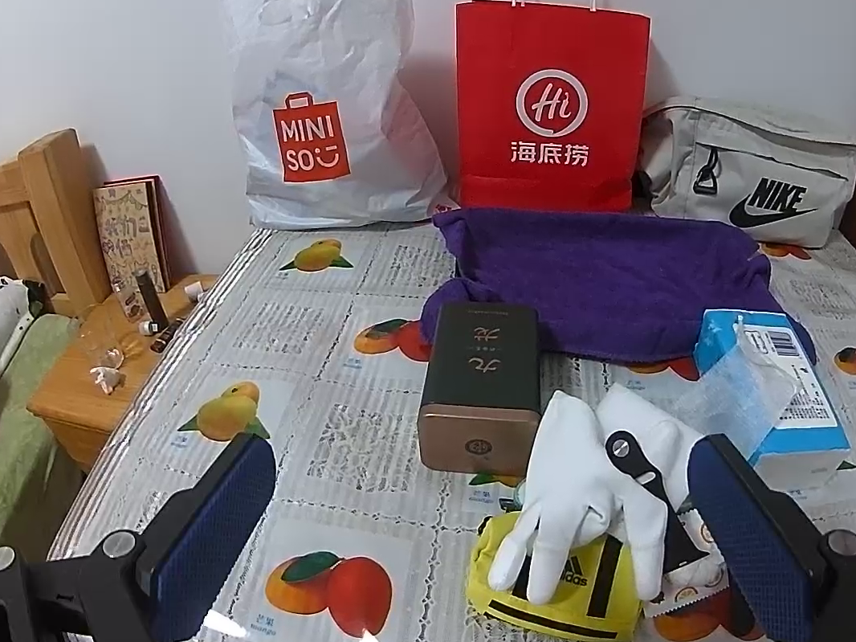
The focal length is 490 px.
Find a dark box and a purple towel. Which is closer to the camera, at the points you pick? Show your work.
Dark box: at (483, 382), depth ≈ 32.8 cm
Purple towel: at (612, 286), depth ≈ 51.7 cm
Comparison: 32.8 < 51.7
Closer: dark box
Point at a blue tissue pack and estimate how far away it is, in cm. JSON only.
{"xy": [772, 390], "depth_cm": 32.1}
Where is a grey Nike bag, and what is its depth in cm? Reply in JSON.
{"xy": [756, 173], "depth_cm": 56.8}
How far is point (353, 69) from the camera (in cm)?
47.3
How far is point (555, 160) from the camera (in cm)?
59.8
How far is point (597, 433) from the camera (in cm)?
27.9
